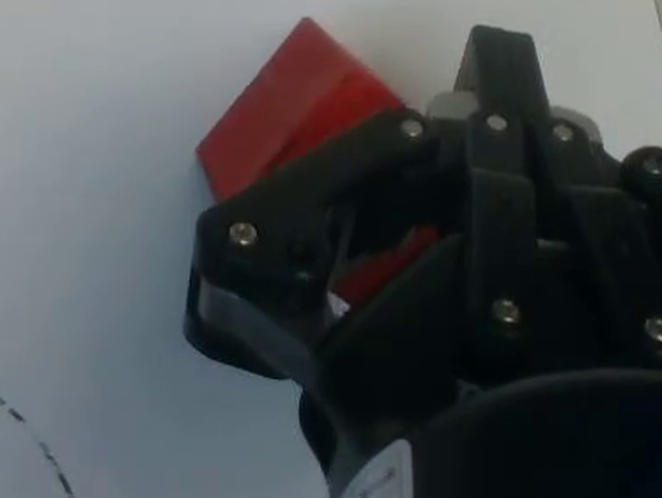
please estimate depth for the cube at (292, 126) 24.9cm
Straight-line distance, pixel (615, 490) to the cube at (292, 126)? 15.6cm
How far does the camera sit from pixel (615, 490)? 10.7cm
